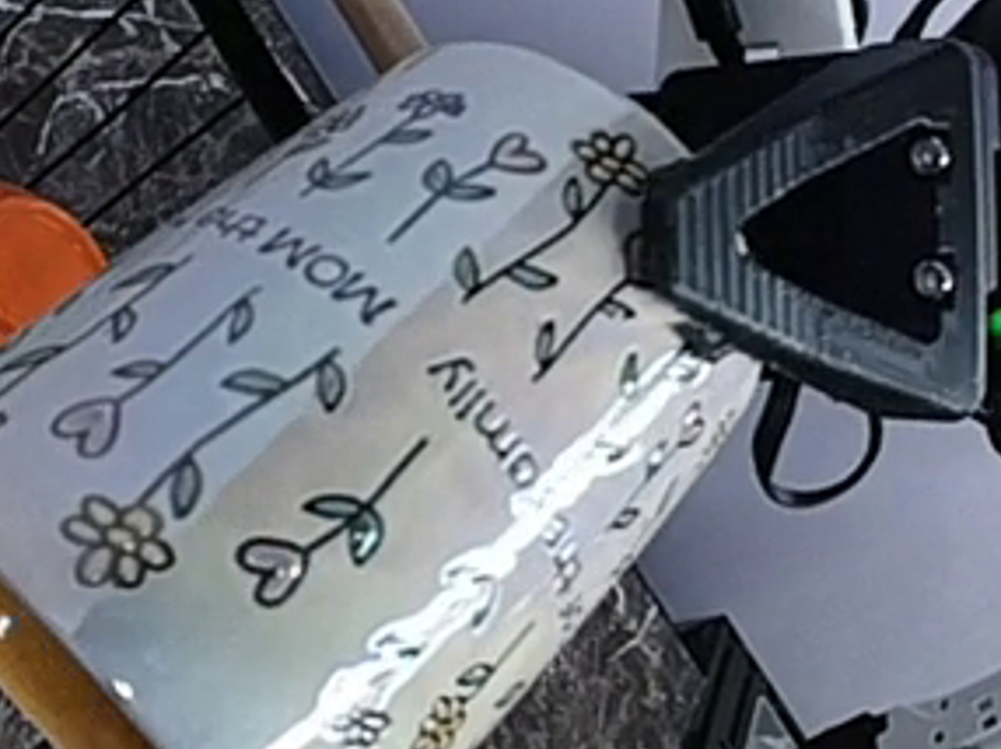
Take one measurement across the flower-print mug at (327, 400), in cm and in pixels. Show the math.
Real size ≈ 7.7 cm
Endpoints: (182, 219), (541, 667)
Apparent size = √((541 − 182)² + (667 − 219)²) = 574 px
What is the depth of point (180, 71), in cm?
62.5
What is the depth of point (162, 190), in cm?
56.7
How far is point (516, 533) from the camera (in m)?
0.142
